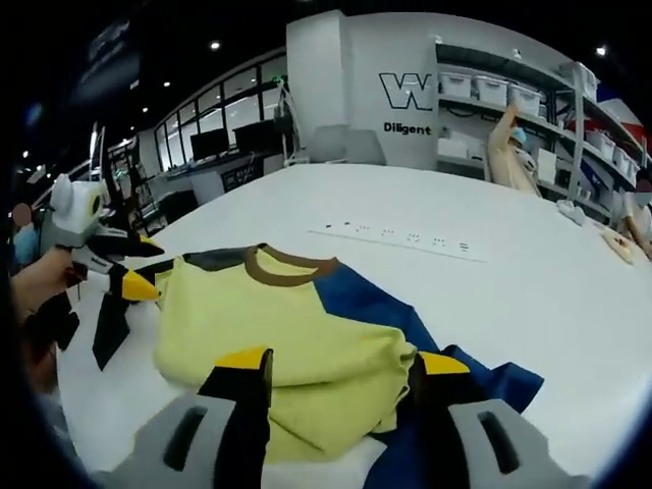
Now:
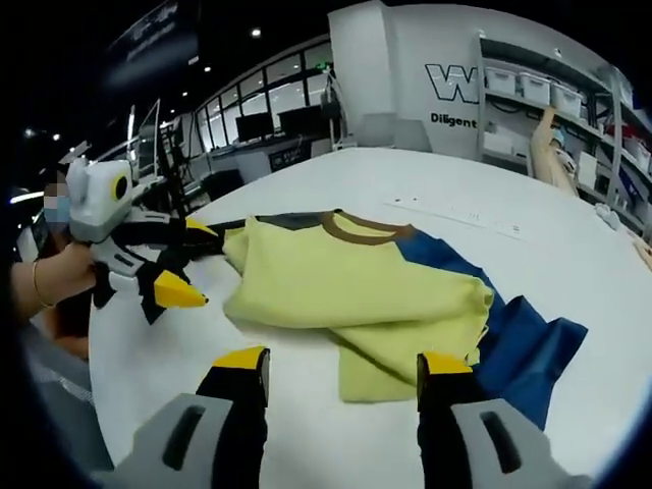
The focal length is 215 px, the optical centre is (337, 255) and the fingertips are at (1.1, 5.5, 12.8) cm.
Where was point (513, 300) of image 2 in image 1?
[445, 351]
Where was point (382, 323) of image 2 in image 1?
[295, 386]
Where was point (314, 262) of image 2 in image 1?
[230, 309]
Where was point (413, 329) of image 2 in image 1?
[326, 393]
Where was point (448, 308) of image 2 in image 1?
[364, 367]
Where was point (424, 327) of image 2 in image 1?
[337, 390]
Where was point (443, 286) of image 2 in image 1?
[359, 340]
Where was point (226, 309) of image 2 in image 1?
[155, 361]
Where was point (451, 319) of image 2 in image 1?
[367, 380]
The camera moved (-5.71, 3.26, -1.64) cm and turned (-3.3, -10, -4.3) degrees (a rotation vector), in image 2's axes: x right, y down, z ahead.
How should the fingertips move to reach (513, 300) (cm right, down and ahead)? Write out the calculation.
In image 1: (445, 351)
Lens distortion: too large to triangulate
Estimated depth ≈ 14.3 cm
Right of the camera ≈ 15.9 cm
Down from the camera ≈ 4.0 cm
From the fingertips = (right, down, depth) - fingertips = (15.9, 4.0, 14.3) - (1.1, 5.5, 12.8) = (14.8, -1.5, 1.5) cm
Between the fingers? no
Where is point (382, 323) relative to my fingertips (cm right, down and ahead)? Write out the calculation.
In image 1: (295, 386)
Lens distortion: too large to triangulate
Estimated depth ≈ 16.8 cm
Right of the camera ≈ 3.7 cm
Down from the camera ≈ 5.6 cm
From the fingertips = (right, down, depth) - fingertips = (3.7, 5.6, 16.8) - (1.1, 5.5, 12.8) = (2.6, 0.1, 4.0) cm
Between the fingers? no
